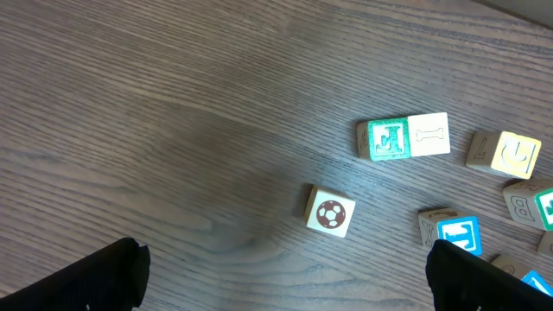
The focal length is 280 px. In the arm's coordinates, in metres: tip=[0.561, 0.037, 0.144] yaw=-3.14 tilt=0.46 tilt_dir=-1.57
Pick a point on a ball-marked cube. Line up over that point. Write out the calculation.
Ball-marked cube: pixel (329, 211)
Going straight down, the gripper lands at: (275, 195)
Error right in the image ≈ 0.041 m
Error up in the image ≈ -0.007 m
Image right, in the arm's axes = (cos(yaw), sin(yaw)) = (cos(-3.14), sin(-3.14)) = (-1.000, -0.002)
Image up, in the arm's axes = (-sin(yaw), cos(yaw)) = (0.002, -1.000)
Move = error right × image right + error up × image up = 0.041 × (-1.000, -0.002) + (-0.007) × (0.002, -1.000) = (-0.041, 0.007) m
Goal = tip + move = (0.561, 0.037) + (-0.041, 0.007) = (0.520, 0.044) m
Length of the move = √((-0.041)² + 0.007²) = 0.042 m
Lined up before the move (within 0.02 m)? 0.042 ≥ 0.02, so no
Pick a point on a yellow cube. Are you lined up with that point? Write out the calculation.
Yellow cube: pixel (504, 151)
Going straight down, the gripper lands at: (275, 195)
Error right in the image ≈ 0.171 m
Error up in the image ≈ 0.040 m
Image right, in the arm's axes = (cos(yaw), sin(yaw)) = (cos(-3.14), sin(-3.14)) = (-1.000, -0.002)
Image up, in the arm's axes = (-sin(yaw), cos(yaw)) = (0.002, -1.000)
Move = error right × image right + error up × image up = 0.171 × (-1.000, -0.002) + 0.040 × (0.002, -1.000) = (-0.171, -0.040) m
Goal = tip + move = (0.561, 0.037) + (-0.171, -0.040) = (0.390, -0.003) m
Length of the move = √((-0.171)² + (-0.040)²) = 0.176 m
Lined up (within 0.02 m)? 0.176 ≥ 0.02, so no
